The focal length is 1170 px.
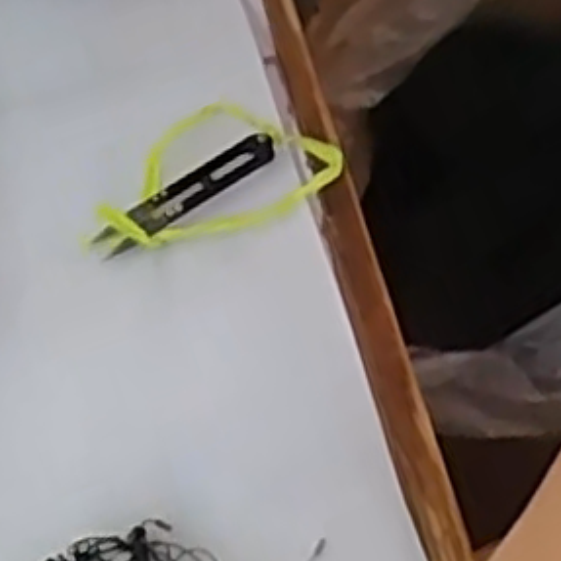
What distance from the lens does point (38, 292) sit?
1.872ft

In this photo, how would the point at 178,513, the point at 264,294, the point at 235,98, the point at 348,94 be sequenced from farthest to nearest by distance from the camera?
1. the point at 348,94
2. the point at 235,98
3. the point at 264,294
4. the point at 178,513

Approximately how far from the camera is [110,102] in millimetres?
657

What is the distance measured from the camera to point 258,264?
1.862 ft

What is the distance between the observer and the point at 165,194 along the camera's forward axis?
0.588 m

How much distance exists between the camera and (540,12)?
1157 mm

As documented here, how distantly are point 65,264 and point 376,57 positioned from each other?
40.4 centimetres

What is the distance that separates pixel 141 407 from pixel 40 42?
0.882ft

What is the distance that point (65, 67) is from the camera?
678 mm

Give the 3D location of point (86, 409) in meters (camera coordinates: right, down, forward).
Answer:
(-0.085, 0.056, 0.521)

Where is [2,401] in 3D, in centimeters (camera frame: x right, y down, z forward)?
(-12.1, 5.3, 52.0)

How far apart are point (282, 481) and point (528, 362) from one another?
0.226 metres

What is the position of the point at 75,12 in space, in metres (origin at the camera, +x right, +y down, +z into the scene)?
(-0.122, -0.160, 0.698)

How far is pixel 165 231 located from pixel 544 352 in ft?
0.771

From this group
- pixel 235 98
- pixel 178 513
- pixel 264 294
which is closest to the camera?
pixel 178 513

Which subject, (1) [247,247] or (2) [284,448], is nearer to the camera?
(2) [284,448]

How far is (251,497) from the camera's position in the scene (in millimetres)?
488

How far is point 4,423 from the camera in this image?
51.2cm

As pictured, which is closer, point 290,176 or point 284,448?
point 284,448

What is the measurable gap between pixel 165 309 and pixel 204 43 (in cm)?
19.7

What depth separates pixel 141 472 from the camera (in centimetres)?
49.7

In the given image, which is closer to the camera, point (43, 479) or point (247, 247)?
point (43, 479)

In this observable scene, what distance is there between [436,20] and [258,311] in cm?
45.4
